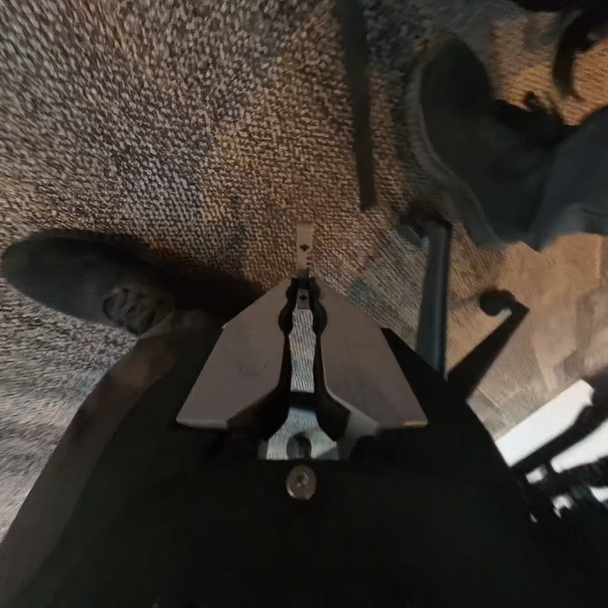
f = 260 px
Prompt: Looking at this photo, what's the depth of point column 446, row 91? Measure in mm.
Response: It's roughly 299 millimeters from the lens.

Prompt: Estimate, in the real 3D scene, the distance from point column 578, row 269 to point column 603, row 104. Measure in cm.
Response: It's about 41.5 centimeters.

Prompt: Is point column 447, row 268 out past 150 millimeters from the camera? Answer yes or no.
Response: Yes

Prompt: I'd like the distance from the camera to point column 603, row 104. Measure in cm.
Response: Looks like 41.5 centimeters.

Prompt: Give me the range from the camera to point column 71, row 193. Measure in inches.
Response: That's 10.3 inches.

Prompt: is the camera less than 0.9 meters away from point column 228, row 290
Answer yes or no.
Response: Yes

